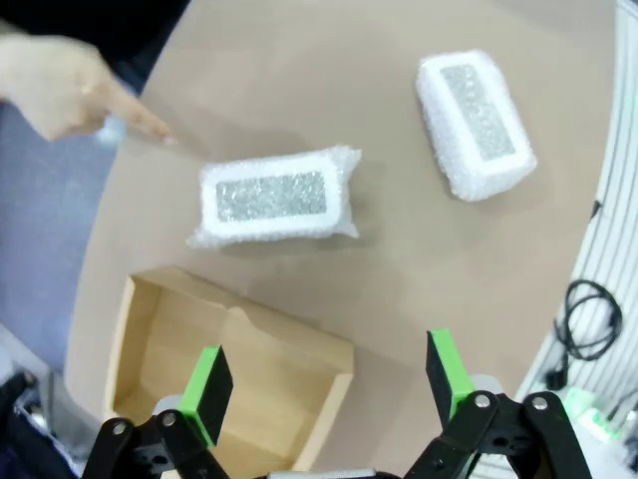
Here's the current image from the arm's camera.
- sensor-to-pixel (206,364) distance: 13 cm
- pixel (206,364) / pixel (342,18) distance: 42 cm
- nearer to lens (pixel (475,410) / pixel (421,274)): pixel (475,410)
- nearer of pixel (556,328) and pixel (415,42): pixel (415,42)
